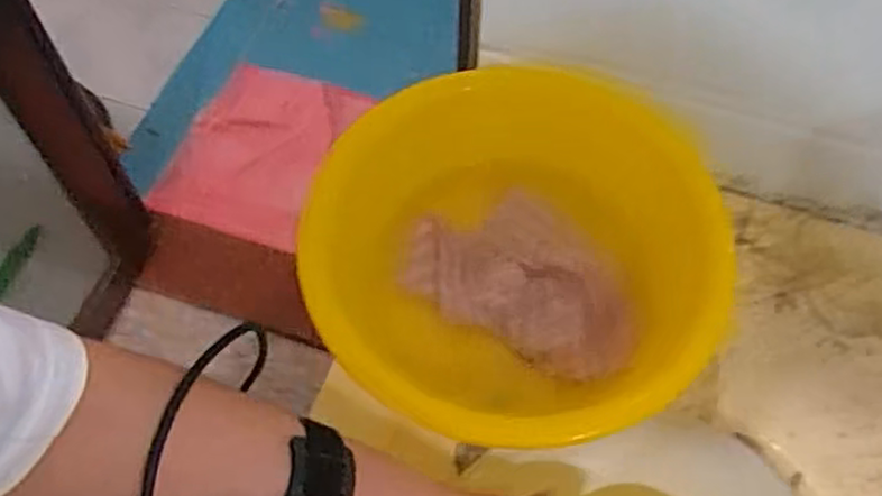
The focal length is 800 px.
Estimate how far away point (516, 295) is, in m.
0.588
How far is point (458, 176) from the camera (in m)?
0.523
